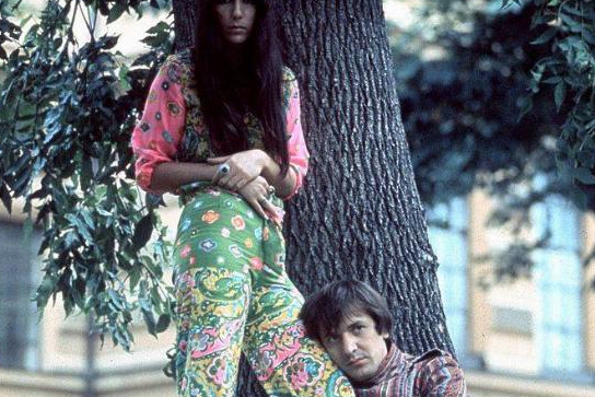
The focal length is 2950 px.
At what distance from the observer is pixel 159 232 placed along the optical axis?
1419 cm

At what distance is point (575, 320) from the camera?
37568 mm

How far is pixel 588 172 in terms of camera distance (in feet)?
35.4

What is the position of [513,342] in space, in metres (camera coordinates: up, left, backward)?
(-1.75, -2.63, -35.81)

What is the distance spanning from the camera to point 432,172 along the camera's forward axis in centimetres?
2247

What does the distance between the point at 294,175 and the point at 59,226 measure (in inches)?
166

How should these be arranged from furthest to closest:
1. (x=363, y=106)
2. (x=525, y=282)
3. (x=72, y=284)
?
(x=525, y=282)
(x=72, y=284)
(x=363, y=106)

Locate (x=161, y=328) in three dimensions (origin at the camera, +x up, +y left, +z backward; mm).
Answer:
(-614, 642, -13895)

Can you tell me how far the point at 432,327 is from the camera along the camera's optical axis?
1090 cm

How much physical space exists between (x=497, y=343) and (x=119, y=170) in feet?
75.6

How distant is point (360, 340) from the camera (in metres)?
9.42

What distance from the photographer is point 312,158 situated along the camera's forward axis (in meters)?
11.0

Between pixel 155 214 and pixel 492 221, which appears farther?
pixel 492 221

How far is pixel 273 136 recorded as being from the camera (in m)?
9.60

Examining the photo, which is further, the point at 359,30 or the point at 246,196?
the point at 359,30

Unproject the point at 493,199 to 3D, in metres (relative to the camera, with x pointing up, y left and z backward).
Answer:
(-0.01, -2.22, -33.27)

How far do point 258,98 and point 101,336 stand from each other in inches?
190

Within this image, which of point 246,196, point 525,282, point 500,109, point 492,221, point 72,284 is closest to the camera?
point 246,196

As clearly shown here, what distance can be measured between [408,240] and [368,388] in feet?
5.52

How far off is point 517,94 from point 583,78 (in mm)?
10772

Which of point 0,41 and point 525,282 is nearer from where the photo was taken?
point 0,41

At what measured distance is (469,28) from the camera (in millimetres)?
23455

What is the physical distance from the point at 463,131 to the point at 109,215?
356 inches
